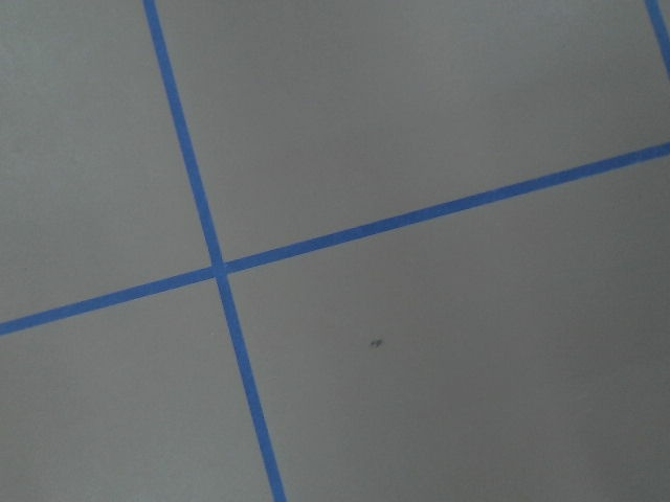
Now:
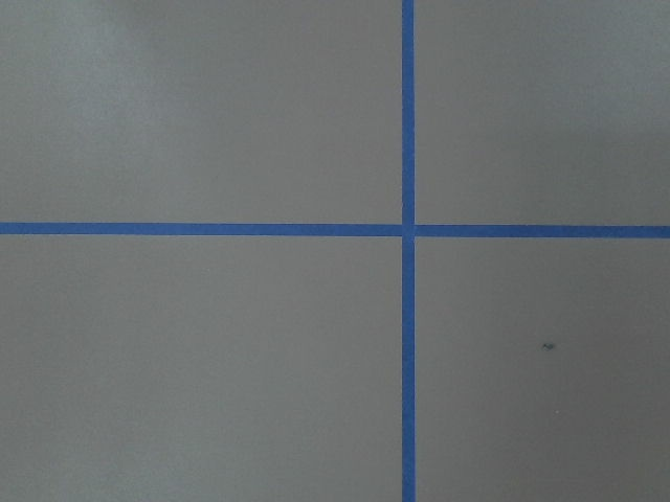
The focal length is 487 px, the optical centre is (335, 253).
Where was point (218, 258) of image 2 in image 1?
[49, 346]
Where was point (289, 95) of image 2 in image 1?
[73, 171]
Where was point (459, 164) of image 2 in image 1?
[250, 194]
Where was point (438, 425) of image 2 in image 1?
[293, 444]
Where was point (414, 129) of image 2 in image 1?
[199, 172]
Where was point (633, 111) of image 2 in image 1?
[400, 98]
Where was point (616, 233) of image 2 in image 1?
[412, 220]
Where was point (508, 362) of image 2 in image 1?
[343, 367]
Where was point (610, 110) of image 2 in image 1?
[379, 103]
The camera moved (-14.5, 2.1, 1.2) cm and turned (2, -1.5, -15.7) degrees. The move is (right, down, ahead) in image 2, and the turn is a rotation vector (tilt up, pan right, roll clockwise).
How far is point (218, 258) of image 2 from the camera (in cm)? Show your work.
In image 1: (49, 346)
Lens distortion: small
Without the rotation = (49, 346) rotated by (-2, 1.5, 15.7) degrees = (48, 283)
Shift in x = 48 - 218 = -170 px
Pixels from centre = 48 - 335 = -287 px
Depth = (focal length * move right - pixels from centre * move ahead) / shift = (487 * (-14.5) - (-287) * 1.2) / (-170) = (-7061.5 - (-344.4)) / (-170) = -6717.1 / (-170) = 39.5 cm
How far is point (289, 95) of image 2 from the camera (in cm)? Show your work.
In image 1: (73, 171)
Lens distortion: small
Without the rotation = (73, 171) rotated by (-2, 1.5, 15.7) degrees = (120, 125)
Shift in x = 120 - 289 = -169 px
Pixels from centre = 120 - 335 = -215 px
Depth = (focal length * move right - pixels from centre * move ahead) / shift = (487 * (-14.5) - (-215) * 1.2) / (-169) = (-7061.5 - (-258)) / (-169) = -6803.5 / (-169) = 40.3 cm
